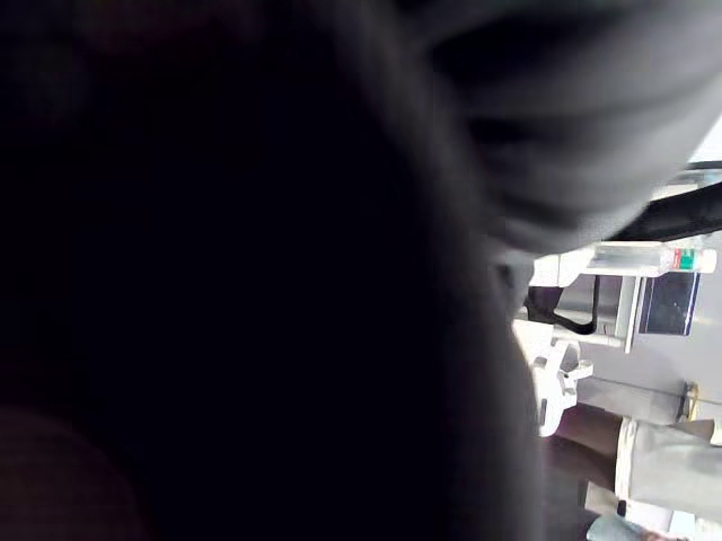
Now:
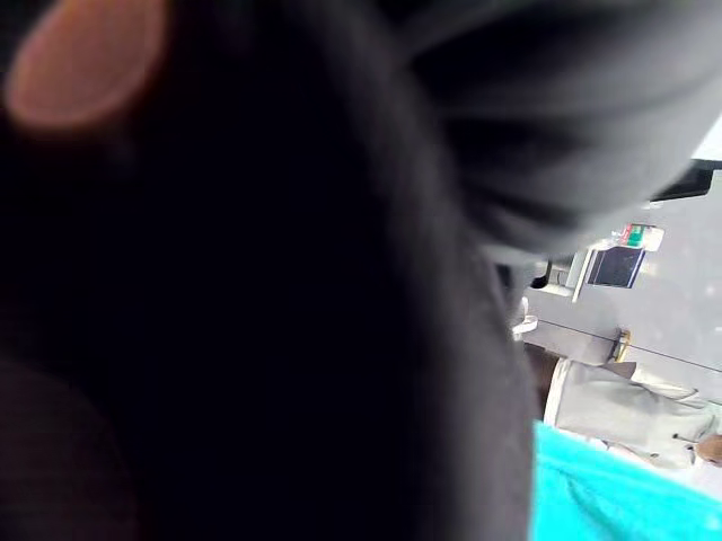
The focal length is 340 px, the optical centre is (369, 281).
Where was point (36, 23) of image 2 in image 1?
out of view
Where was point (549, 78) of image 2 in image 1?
on the gripper
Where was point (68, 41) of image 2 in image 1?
out of view
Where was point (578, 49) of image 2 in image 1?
on the gripper
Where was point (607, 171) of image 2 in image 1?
on the gripper
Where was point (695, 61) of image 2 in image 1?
on the gripper
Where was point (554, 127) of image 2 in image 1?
on the gripper
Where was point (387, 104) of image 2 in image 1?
out of view
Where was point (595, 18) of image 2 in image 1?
on the gripper
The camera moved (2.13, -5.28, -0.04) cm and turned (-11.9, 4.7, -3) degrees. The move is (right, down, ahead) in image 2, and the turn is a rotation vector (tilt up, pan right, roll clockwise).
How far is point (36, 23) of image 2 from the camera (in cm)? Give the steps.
Same point in image 1: out of view, so can't triangulate
Estimated depth ≈ 5.4 cm
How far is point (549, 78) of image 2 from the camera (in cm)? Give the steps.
Same point in image 1: it moves with the camera, so can't triangulate
Estimated depth ≈ 5.0 cm
